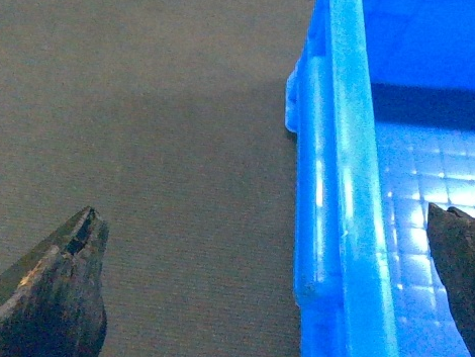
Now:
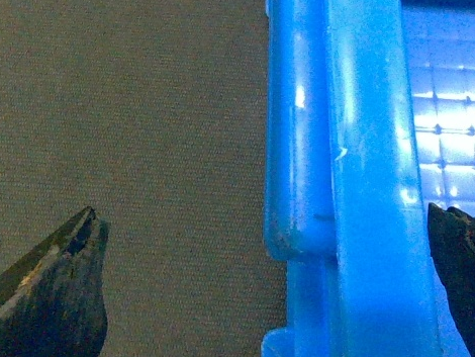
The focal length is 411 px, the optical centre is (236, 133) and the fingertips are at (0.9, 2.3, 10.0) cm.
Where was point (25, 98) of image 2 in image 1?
[89, 183]
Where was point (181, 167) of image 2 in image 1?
[214, 247]
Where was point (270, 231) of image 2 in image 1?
[299, 284]
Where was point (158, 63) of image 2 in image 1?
[198, 160]
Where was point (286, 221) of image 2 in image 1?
[311, 276]
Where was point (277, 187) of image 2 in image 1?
[304, 254]
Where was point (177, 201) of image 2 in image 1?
[210, 276]
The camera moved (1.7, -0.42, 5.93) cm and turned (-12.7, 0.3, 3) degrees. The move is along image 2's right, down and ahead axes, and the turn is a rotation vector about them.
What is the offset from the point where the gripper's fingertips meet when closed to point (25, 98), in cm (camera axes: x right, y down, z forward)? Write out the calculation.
In image 1: (89, 183)
Lens distortion: small
With the camera's turn undone = (89, 183) rotated by (12.7, -0.3, -3) degrees = (88, 99)
Disparity in x = 88 - 25 = 63 px
Pixels from centre = 88 - 236 = -148 px
Depth = (focal length * move right - pixels from centre * move ahead) / disparity = (411 * 1.7 - (-148) * 5.93) / 63 = (698.7 - (-877.64)) / 63 = 1576.34 / 63 = 25.0 cm
Right of the camera = (x - centre x) * depth / focal length = (25 - 236) * 25.0 / 411 = -12.8 cm
Down from the camera = (y - centre y) * depth / focal length = (98 - 133) * 25.0 / 411 = -2.1 cm
Offset = (right, down, depth) - fingertips = (-12.8, -2.1, 25.0) - (0.9, 2.3, 10.0) = (-13.7, -4.4, 15.0) cm
Between the fingers? no
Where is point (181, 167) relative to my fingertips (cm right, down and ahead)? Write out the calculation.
In image 1: (214, 247)
Lens distortion: small
With the camera's turn undone = (214, 247) rotated by (12.7, -0.3, -3) degrees = (216, 154)
Disparity in x = 216 - 181 = 35 px
Pixels from centre = 216 - 236 = -20 px
Depth = (focal length * move right - pixels from centre * move ahead) / disparity = (411 * 1.7 - (-20) * 5.93) / 35 = (698.7 - (-118.6)) / 35 = 817.3 / 35 = 23.4 cm
Right of the camera = (x - centre x) * depth / focal length = (181 - 236) * 23.4 / 411 = -3.1 cm
Down from the camera = (y - centre y) * depth / focal length = (167 - 133) * 23.4 / 411 = 1.9 cm
Offset = (right, down, depth) - fingertips = (-3.1, 1.9, 23.4) - (0.9, 2.3, 10.0) = (-4.0, -0.4, 13.4) cm
Between the fingers? no
